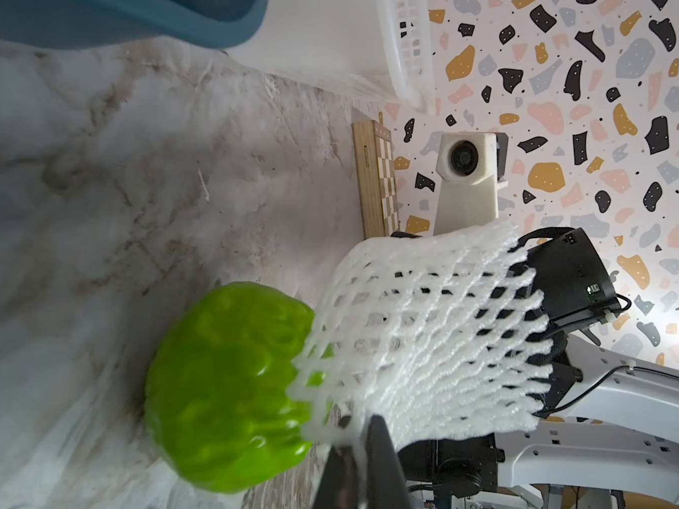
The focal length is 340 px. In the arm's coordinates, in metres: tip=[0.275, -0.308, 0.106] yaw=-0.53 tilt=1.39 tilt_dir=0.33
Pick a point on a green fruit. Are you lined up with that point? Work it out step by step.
Green fruit: at (223, 421)
Going straight down, the gripper lands at: (206, 427)
Offset right in the image ≈ 0.003 m
Offset up in the image ≈ 0.002 m
Image right, in the arm's axes = (cos(yaw), sin(yaw)) = (cos(-0.53), sin(-0.53)) = (0.863, -0.506)
Image up, in the arm's axes = (-sin(yaw), cos(yaw)) = (0.506, 0.863)
Move = offset right * image right + offset up * image up = 0.003 * (0.863, -0.506) + 0.002 * (0.506, 0.863) = (0.004, 0.000) m
New position = tip + move = (0.275, -0.308) + (0.004, 0.000) = (0.279, -0.308) m
Distance to move = sqrt(0.004^2 + 0.000^2) = 0.004 m
Lined up (within 0.02 m)? 0.004 < 0.02, so yes
